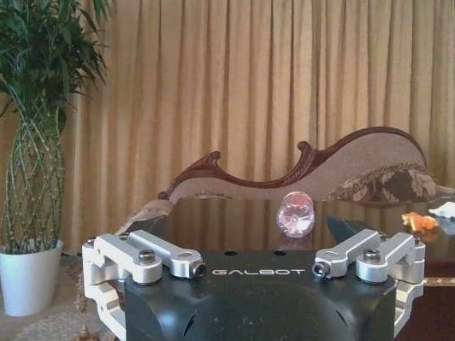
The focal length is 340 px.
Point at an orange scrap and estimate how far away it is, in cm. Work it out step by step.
Pixel: (420, 222)
Endpoints: (404, 221), (437, 221)
Apparent size = 437 - 404 = 33 px
Real size ≈ 6.3 cm
Distance = focal length × real size / apparent size = 340 × 6.3 / 33 = 64.9 cm
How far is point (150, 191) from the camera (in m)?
2.629
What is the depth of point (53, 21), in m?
1.870
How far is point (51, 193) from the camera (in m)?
2.015
